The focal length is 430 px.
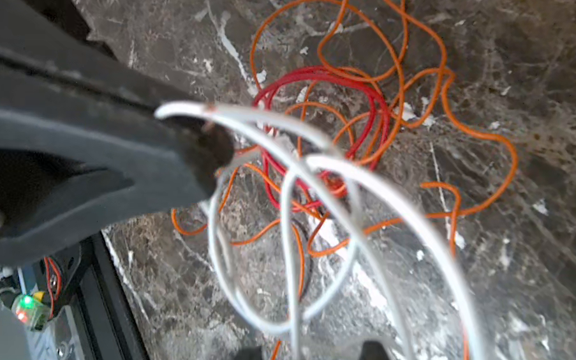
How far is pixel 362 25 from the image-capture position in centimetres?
21.4

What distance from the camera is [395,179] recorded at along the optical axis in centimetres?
19.4

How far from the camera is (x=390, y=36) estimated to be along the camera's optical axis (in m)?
0.203

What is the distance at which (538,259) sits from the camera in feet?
0.508

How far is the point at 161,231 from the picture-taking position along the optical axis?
0.307m

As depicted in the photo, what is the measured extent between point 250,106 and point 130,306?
0.162m

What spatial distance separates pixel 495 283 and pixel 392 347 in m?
0.052

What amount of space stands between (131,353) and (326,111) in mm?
206

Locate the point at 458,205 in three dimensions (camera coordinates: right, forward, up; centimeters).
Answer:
(7.1, 17.5, -0.9)

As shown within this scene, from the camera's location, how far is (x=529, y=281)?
6.17 inches

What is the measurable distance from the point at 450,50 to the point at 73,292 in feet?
1.095

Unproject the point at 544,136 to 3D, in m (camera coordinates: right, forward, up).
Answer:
(0.097, 0.156, 0.016)

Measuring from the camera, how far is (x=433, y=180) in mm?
183

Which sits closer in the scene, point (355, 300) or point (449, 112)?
point (449, 112)

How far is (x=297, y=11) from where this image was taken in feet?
0.804

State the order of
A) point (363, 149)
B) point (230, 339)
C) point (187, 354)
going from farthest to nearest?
point (187, 354), point (230, 339), point (363, 149)

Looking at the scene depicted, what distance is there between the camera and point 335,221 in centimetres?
21.4

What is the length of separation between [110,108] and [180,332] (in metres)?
0.226

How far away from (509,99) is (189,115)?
0.136 metres

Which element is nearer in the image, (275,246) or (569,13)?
(569,13)

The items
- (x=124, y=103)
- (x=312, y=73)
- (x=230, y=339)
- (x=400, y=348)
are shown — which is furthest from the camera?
(x=230, y=339)

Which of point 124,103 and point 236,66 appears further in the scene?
point 236,66

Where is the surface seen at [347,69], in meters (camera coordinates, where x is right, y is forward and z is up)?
(0.031, 0.213, 0.054)
